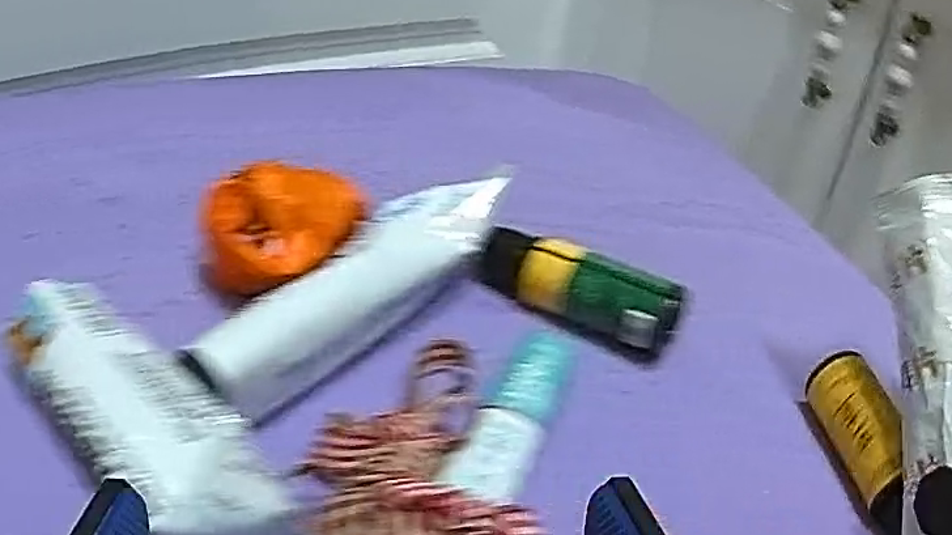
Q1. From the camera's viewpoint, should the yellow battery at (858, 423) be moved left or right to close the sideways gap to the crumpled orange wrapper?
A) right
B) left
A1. B

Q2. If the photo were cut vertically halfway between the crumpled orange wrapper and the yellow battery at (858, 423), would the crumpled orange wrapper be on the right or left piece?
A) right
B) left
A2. B

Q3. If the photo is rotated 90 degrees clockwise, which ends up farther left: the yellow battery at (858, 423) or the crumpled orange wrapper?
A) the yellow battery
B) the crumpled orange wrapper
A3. A

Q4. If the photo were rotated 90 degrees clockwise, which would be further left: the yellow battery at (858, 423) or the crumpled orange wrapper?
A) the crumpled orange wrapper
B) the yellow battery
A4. B

